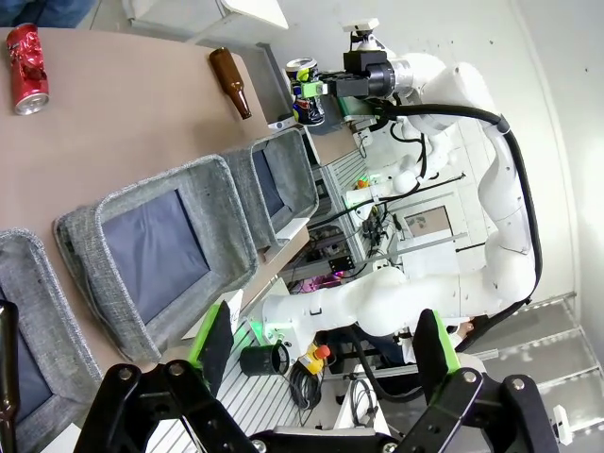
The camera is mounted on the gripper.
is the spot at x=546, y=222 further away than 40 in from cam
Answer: Yes.
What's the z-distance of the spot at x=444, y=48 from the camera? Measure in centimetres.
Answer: About 218.3 cm.
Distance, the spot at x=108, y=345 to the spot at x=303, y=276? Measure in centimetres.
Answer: About 145.6 cm.
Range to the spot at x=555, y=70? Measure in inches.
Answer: That's 71.1 in.
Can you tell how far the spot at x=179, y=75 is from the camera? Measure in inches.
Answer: Looks like 27.1 in.
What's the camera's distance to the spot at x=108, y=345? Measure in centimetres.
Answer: 38.7 cm or so.
